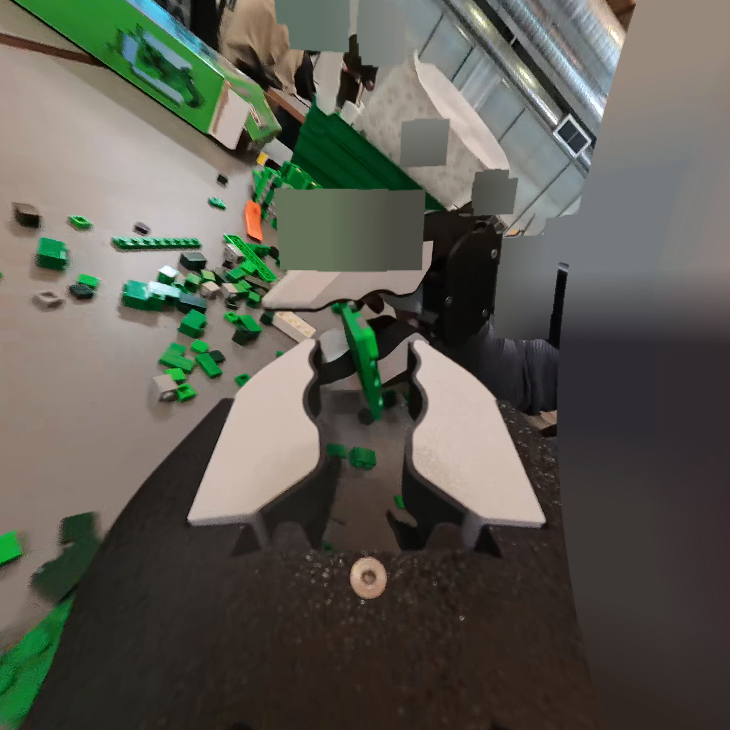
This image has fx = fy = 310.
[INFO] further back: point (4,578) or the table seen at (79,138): The table seen at (79,138).
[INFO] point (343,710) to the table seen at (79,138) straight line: 396 mm.
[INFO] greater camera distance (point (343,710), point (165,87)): Point (165,87).
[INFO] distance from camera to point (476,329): 215 mm.
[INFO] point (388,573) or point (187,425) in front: Point (388,573).
